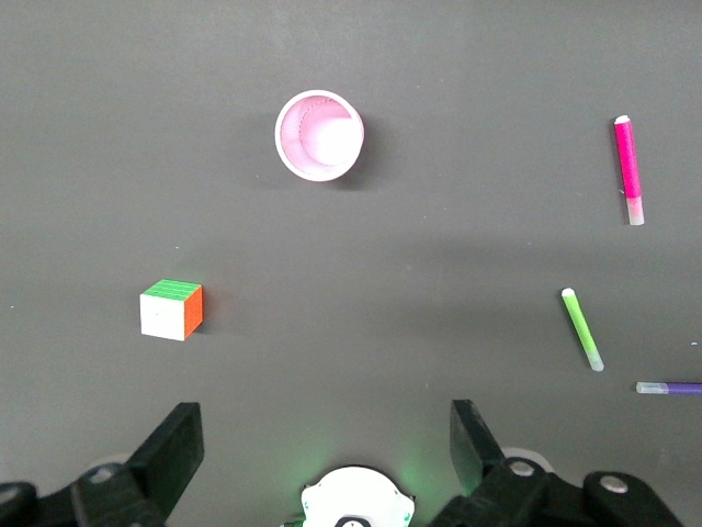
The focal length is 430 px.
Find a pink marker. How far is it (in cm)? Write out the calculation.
Position in the image: (622, 123)
Edges: (621, 117), (638, 224)
Size in the image = √((638 − 621)² + (224 − 117)²) = 108 px
Real size ≈ 13.2 cm
Distance = focal length × real size / size in the image = 430 × 13.2 / 108 = 52.6 cm
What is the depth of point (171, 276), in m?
0.614
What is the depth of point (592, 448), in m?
0.642
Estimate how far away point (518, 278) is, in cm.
56.5
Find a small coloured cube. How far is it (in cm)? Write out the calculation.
Position in the image: (171, 304)
Edges: (140, 310), (202, 310)
Size in the image = 202 − 140 = 62 px
Real size ≈ 8.1 cm
Distance = focal length × real size / size in the image = 430 × 8.1 / 62 = 56.2 cm
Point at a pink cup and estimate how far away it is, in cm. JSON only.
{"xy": [318, 125], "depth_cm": 51.5}
